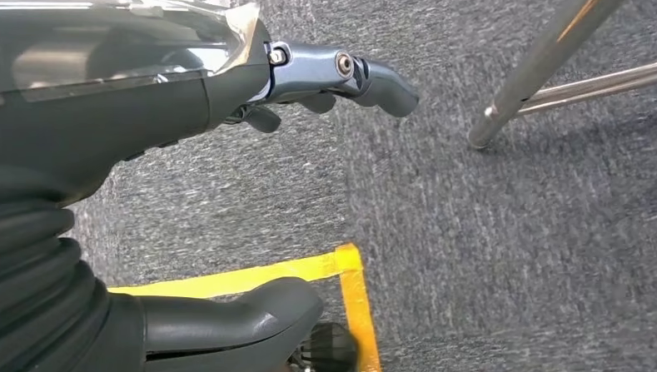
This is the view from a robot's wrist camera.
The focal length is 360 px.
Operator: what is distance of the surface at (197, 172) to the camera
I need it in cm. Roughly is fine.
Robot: 45 centimeters
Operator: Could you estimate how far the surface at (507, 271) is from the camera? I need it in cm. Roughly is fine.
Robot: 41 centimeters
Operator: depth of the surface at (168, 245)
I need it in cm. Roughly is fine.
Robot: 44 centimeters
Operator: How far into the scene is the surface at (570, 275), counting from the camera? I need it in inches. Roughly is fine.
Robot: 16 inches
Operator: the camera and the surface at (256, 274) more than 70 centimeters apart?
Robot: No
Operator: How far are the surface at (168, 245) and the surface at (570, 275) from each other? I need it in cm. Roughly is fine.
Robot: 47 centimeters
